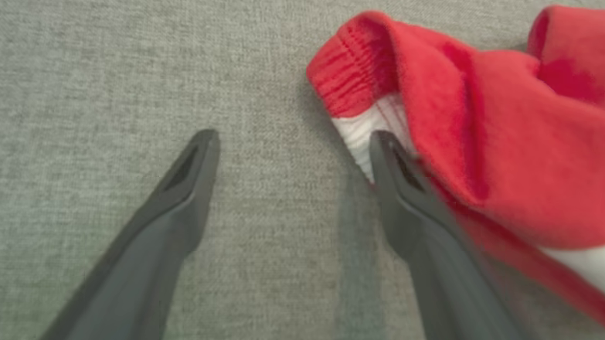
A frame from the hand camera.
Query: Give the 3D distance separating the point at column 330, row 186 and the point at column 203, row 294. [inches] Use a full sentence.
Result: The direct distance between the point at column 330, row 186 and the point at column 203, row 294 works out to 1.7 inches.
Query: camera to the point at column 420, row 52 distance pls
[inches] Use a full sentence.
Result: The distance from the camera to the point at column 420, row 52 is 3.9 inches.
Query: What's the camera-distance offset of the point at column 437, row 4 beyond the point at column 203, row 294, in inches? Use a full sentence.
Result: The distance from the camera to the point at column 437, row 4 exceeds that to the point at column 203, row 294 by 2.2 inches.
Query: From where this photo was taken, how far away is the point at column 330, row 186, in inches? Use a full sentence.
Result: The estimated depth of the point at column 330, row 186 from the camera is 4.2 inches.
Query: Range to the point at column 160, row 105, in inches? Use a full sentence.
Result: The distance between the camera and the point at column 160, row 105 comes out to 3.9 inches.
Query: I'd like the distance from the camera to the point at column 161, row 171. [inches] Use a full sentence.
Result: By my estimate, the point at column 161, row 171 is 3.7 inches from the camera.
Query: How distant is the point at column 420, row 52 from the point at column 437, row 4, in inches? Use a full sentence.
Result: The point at column 437, row 4 and the point at column 420, row 52 are 2.4 inches apart.
